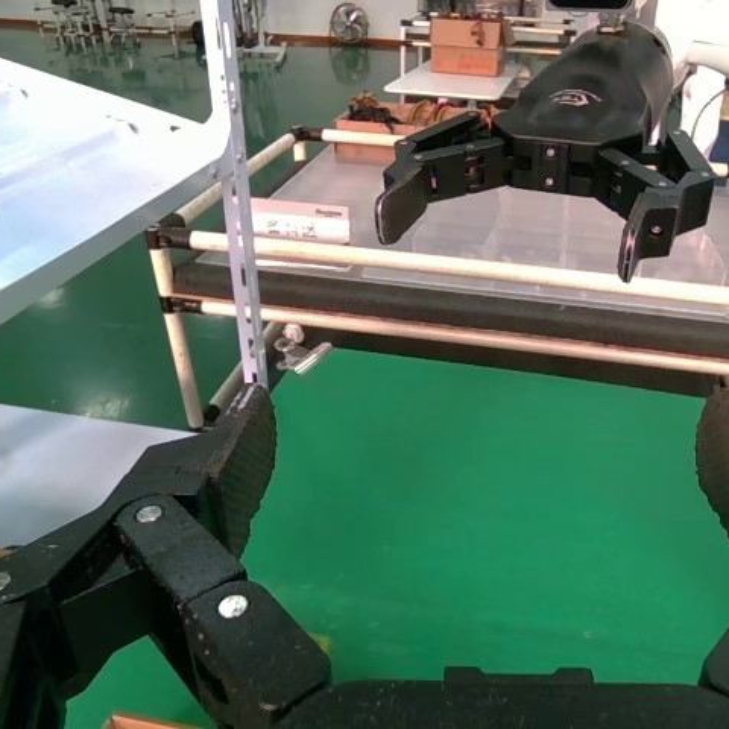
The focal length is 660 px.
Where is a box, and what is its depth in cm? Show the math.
Location: (468, 41)
Endpoints: (431, 46), (504, 48)
Apparent span = √((504 - 431)² + (48 - 46)²) = 73 px
True span ≈ 33.3 cm
Depth = focal length · true span / apparent span = 660 · 33.3 / 73 = 301.1 cm
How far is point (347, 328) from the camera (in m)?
1.047
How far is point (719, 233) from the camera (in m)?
1.263
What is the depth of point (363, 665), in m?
0.498
